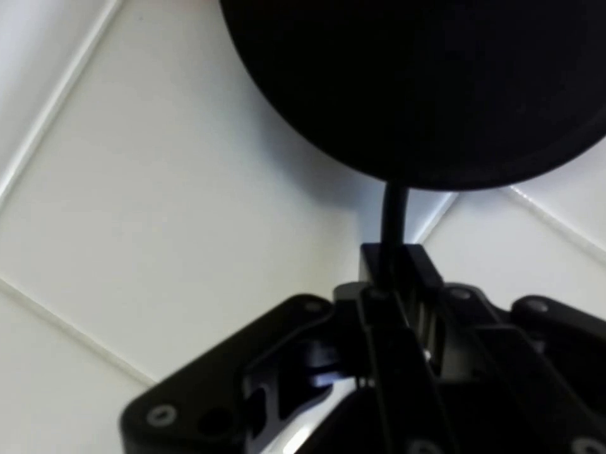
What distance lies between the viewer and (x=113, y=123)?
19.2 cm

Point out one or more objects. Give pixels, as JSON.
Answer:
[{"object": "thin black cord", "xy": [394, 211]}]

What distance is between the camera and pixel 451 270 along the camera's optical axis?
18.9 cm

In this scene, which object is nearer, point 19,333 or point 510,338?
point 510,338

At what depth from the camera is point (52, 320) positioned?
20.2cm

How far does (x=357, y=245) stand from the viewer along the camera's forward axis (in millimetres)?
191

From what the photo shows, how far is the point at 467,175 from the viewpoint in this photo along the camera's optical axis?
14.0 cm

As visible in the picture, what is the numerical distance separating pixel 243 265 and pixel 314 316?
8.3cm

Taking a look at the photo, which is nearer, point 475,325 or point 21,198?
point 475,325

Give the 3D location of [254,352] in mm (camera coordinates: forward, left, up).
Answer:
(102, 11, -28)

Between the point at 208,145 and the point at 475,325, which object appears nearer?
the point at 475,325

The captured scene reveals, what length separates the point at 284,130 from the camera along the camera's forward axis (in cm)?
18.8

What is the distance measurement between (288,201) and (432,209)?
0.193 ft

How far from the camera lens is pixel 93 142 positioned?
0.19m

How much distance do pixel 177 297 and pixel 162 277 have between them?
0.034ft

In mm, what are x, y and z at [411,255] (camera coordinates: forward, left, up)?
(158, -37, -10)

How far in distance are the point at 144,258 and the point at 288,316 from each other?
10.3 cm

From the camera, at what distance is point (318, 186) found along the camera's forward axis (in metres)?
0.19
